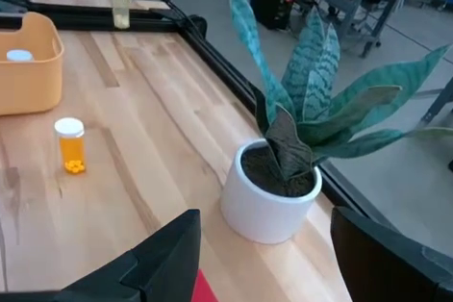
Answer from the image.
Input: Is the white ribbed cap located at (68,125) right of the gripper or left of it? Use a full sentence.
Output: To grasp the white ribbed cap located at (68,125), the jaws have to slide left.
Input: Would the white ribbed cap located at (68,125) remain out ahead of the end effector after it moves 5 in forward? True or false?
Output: True.
